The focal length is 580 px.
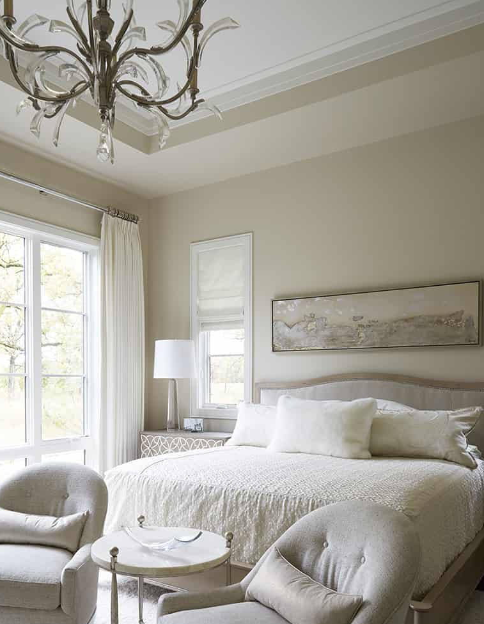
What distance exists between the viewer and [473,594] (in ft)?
10.7

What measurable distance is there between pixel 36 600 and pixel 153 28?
3.09 m

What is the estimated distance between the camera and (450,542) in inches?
106

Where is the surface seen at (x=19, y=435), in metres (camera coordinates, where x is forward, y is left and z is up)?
(4.40, 1.78, -0.98)

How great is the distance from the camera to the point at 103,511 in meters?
2.71

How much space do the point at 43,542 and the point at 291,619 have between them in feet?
4.53

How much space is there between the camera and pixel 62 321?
4.87 metres

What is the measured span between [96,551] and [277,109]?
306 centimetres

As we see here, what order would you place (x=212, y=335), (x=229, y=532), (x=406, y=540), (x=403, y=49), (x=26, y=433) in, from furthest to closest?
1. (x=212, y=335)
2. (x=26, y=433)
3. (x=403, y=49)
4. (x=229, y=532)
5. (x=406, y=540)

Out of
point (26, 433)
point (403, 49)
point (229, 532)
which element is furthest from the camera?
point (26, 433)

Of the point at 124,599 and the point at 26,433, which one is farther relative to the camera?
the point at 26,433

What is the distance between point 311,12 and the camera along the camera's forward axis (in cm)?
338

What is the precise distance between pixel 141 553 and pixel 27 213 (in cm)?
314

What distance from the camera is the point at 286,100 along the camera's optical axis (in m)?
3.99

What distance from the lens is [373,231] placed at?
4596 millimetres

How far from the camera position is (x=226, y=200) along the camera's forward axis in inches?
210

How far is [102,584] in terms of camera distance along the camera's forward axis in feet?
10.4

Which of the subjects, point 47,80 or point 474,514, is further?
point 47,80

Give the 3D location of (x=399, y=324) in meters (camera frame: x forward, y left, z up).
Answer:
(4.37, -1.16, -0.10)

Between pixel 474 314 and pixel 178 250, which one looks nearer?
pixel 474 314

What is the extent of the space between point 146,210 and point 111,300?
3.85 feet

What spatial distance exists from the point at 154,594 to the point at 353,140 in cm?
348

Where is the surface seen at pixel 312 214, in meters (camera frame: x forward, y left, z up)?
(4.88, -0.57, 0.79)
